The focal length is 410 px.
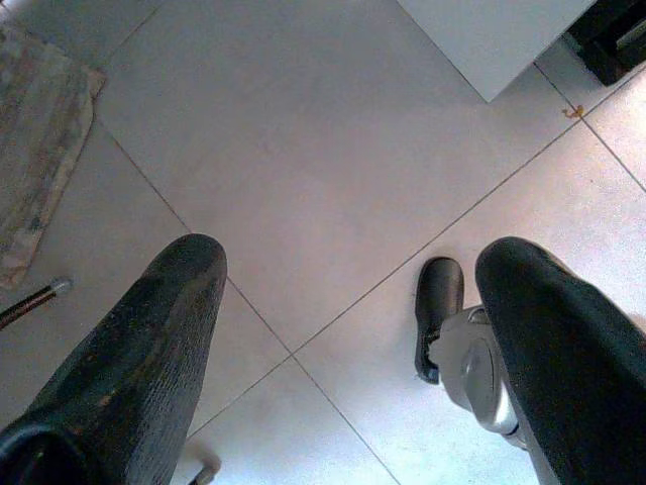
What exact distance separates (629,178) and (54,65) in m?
0.90

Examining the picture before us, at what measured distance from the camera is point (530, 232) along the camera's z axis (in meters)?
0.59

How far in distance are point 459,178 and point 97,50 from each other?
24.35 inches

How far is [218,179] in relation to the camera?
0.64 m

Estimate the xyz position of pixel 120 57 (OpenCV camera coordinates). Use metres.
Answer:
(-0.334, -0.298, 0.667)

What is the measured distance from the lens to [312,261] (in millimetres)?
627

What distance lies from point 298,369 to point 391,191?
1.007ft

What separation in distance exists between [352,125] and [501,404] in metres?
0.46

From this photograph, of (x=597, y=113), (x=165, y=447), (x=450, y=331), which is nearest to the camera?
(x=165, y=447)

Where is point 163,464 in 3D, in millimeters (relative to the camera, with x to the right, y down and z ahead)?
(-28, 38, 70)

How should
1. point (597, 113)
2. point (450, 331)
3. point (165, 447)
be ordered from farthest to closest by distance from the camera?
point (597, 113) > point (450, 331) > point (165, 447)

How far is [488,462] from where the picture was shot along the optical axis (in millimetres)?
605

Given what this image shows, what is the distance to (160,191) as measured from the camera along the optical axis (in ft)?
2.15

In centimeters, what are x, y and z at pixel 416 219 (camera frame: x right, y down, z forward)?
(13.4, -2.9, 60.7)

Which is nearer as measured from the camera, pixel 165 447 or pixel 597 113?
pixel 165 447

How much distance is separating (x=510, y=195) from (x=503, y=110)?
4.84 inches

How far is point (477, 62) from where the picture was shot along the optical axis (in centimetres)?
54.4

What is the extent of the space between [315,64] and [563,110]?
366 mm

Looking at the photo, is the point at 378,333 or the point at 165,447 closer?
the point at 165,447

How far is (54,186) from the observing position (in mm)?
666

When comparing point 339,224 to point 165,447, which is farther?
point 339,224

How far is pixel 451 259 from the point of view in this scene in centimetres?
60.2

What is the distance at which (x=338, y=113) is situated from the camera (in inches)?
24.28
